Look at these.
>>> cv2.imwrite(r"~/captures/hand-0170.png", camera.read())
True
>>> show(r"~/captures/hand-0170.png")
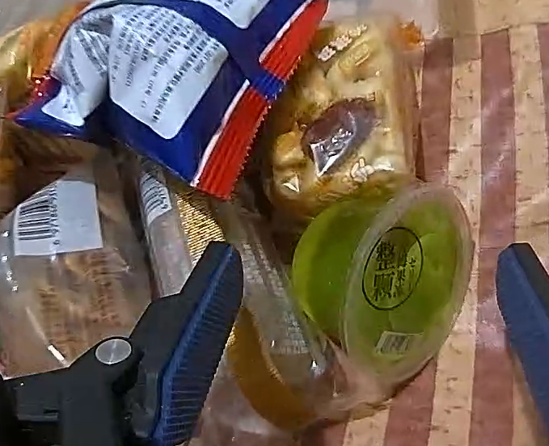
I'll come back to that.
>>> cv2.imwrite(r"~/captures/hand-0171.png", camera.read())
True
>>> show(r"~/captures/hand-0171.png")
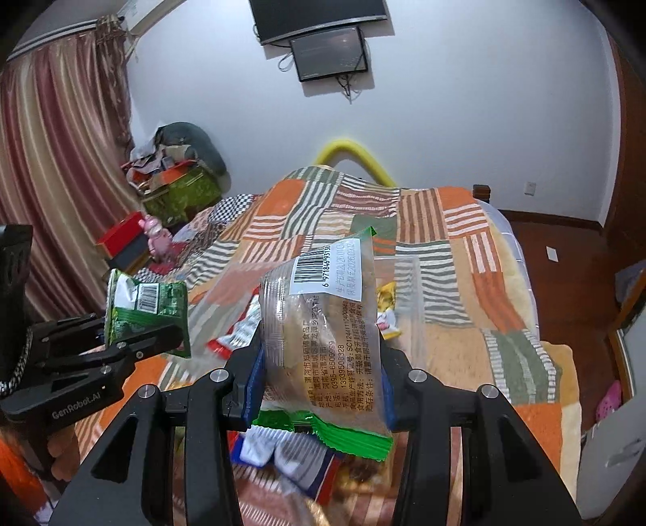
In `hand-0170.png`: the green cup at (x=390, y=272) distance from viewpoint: 12.6 centimeters
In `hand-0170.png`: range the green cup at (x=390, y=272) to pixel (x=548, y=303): 4.9 centimeters
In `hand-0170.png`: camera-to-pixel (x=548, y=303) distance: 8.2 centimeters
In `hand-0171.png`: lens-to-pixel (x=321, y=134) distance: 136.3 centimeters
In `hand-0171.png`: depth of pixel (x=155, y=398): 6.1 centimeters
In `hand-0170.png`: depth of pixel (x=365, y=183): 14.9 centimeters
